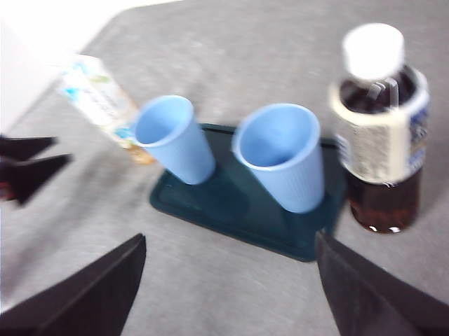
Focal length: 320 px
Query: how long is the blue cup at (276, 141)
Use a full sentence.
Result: At its longest, the blue cup at (276, 141) measures roughly 11.2 cm.
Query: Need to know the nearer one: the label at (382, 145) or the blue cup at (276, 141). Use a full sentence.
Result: Checking the label at (382, 145) against the blue cup at (276, 141), the one with less depth is the label.
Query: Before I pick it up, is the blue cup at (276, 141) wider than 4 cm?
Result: Yes
